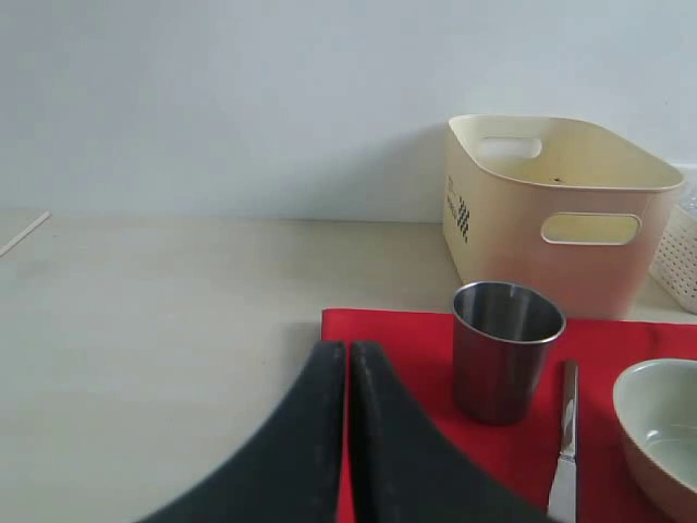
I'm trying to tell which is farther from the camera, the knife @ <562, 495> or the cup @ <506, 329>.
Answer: the cup
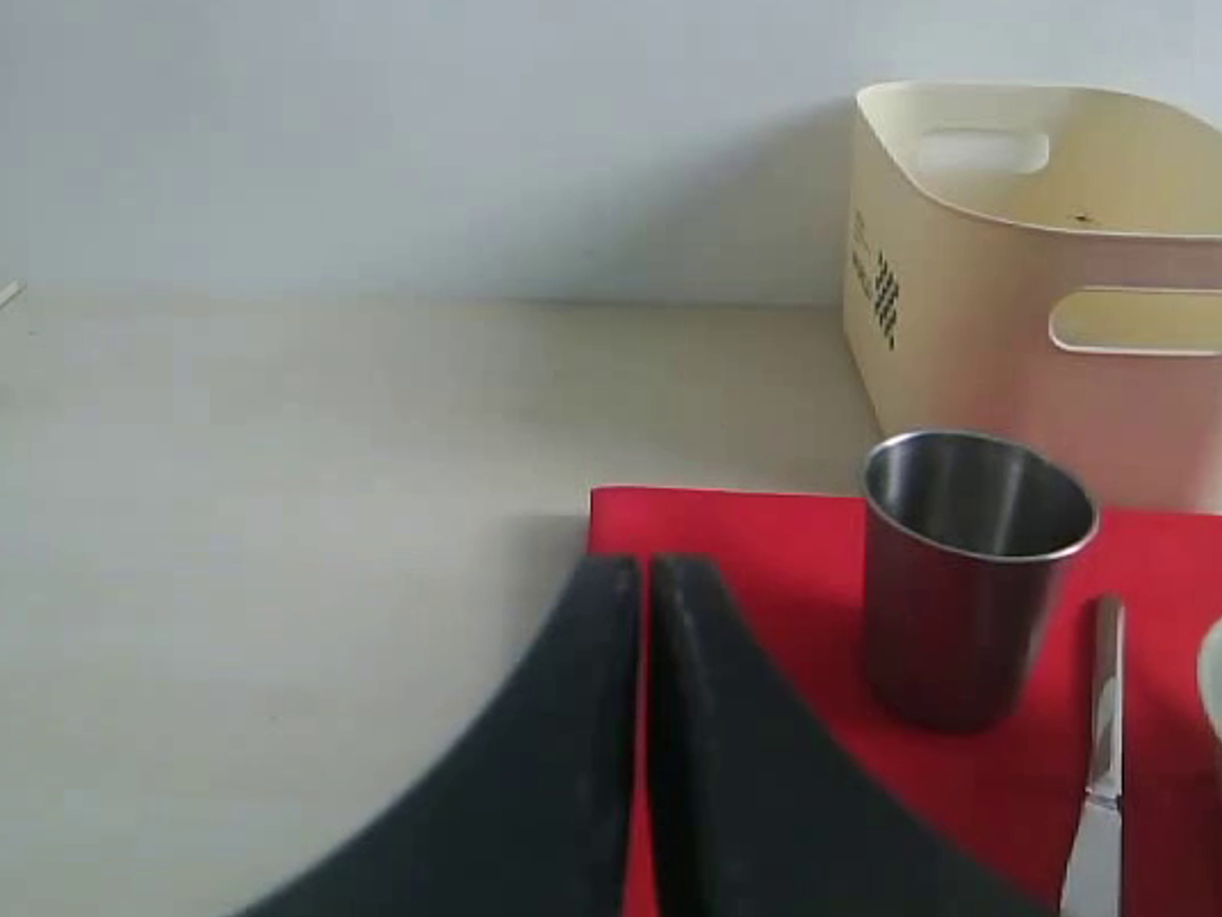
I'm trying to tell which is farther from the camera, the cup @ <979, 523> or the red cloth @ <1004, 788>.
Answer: the cup
